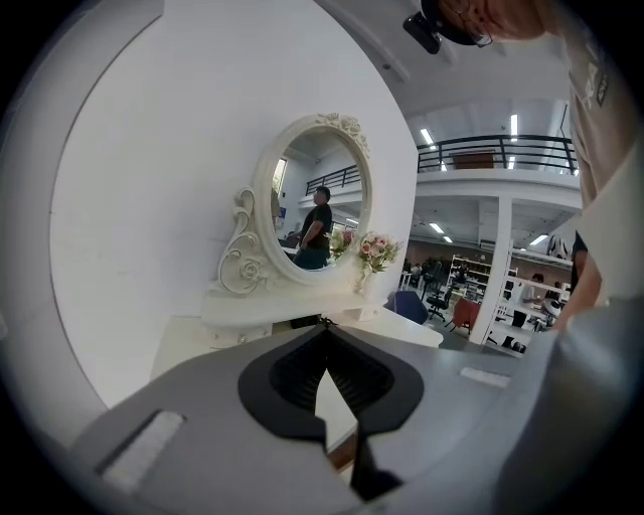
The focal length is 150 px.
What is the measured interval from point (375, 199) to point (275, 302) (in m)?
0.616

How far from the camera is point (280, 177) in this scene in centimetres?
43.2

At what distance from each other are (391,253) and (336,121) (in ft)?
1.926

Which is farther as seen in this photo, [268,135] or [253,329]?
[268,135]

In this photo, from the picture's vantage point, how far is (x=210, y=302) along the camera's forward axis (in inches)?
13.82

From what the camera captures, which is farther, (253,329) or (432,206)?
(432,206)

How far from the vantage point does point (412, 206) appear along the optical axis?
106.5 cm

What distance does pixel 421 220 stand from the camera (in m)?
4.387

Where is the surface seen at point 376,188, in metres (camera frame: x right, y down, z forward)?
(0.257, -0.316, 0.668)

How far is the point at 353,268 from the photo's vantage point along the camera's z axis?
67.7 cm

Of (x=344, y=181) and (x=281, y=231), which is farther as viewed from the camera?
(x=344, y=181)

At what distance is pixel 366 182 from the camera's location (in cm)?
64.4

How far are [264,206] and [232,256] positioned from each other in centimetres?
16.7

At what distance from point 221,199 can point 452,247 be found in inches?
246.28

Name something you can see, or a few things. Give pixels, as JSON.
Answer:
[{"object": "mirror", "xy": [322, 216]}]

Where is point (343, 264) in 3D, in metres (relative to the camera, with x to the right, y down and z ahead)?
(0.088, 0.040, 0.644)

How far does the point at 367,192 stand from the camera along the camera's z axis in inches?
25.97

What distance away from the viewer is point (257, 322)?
0.333 meters
